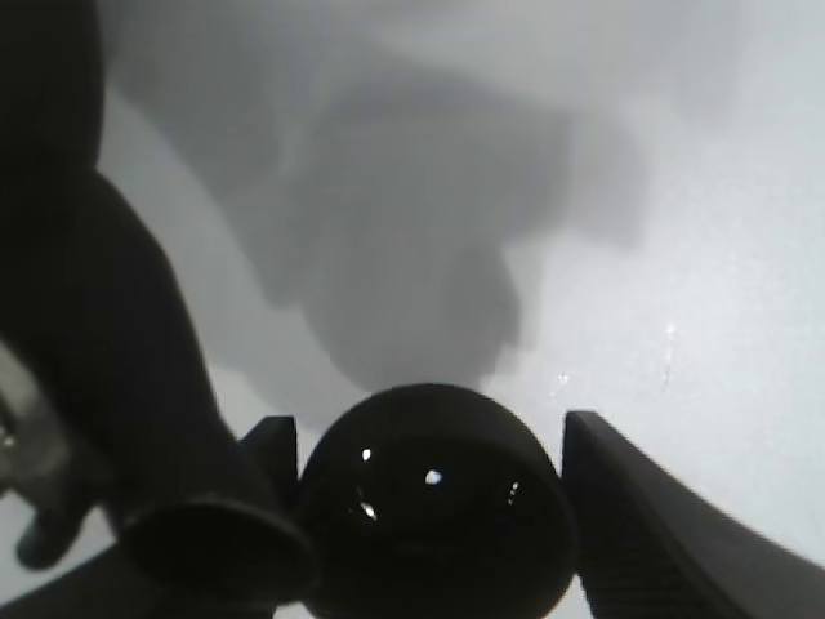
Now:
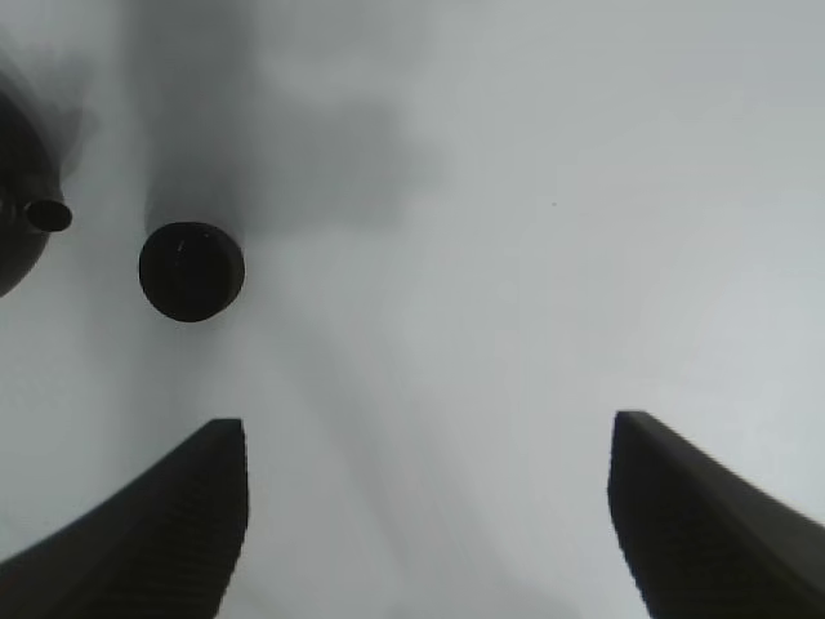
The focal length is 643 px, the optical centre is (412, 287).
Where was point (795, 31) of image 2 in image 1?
out of view
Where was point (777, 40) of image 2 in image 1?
out of view
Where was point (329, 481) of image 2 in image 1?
out of view
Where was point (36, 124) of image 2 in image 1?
[128, 24]
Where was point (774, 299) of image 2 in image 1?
out of view
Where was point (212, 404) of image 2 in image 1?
out of view
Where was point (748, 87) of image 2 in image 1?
out of view
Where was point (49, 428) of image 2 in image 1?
out of view
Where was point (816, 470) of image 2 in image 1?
out of view
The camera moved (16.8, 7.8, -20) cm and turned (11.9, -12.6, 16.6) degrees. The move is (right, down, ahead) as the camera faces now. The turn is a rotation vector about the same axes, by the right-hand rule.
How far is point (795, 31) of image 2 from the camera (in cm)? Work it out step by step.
In image 1: out of view, so can't triangulate
Depth by eye ≈ 29.2 cm
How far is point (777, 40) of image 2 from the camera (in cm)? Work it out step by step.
In image 1: out of view, so can't triangulate
Depth by eye ≈ 29.4 cm
